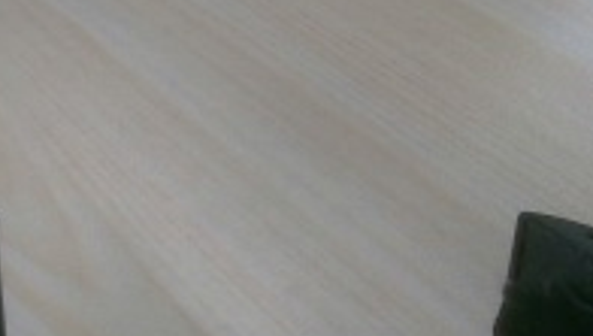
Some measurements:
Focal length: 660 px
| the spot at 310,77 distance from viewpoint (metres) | 0.176 |
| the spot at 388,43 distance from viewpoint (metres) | 0.184 |
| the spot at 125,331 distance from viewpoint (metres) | 0.132 |
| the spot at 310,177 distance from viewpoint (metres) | 0.158 |
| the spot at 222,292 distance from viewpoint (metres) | 0.139 |
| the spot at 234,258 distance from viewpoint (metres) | 0.144 |
